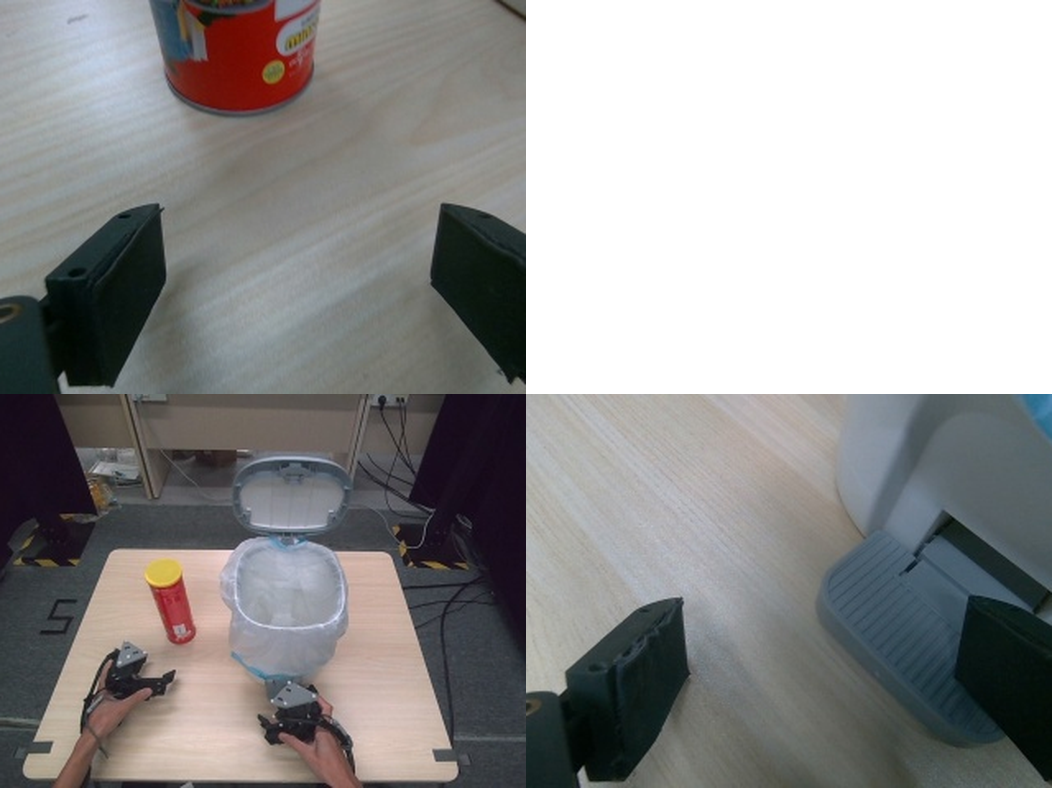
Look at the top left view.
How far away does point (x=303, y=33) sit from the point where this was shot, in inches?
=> Point (x=303, y=33) sits about 5.1 inches away.
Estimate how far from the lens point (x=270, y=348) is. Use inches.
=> About 4.1 inches from the camera.
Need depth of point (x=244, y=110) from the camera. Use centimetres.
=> Its depth is about 14.7 centimetres.
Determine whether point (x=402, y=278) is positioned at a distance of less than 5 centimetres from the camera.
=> no
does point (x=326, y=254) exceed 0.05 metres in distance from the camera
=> yes
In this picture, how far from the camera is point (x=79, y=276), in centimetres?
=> Around 6.4 centimetres.
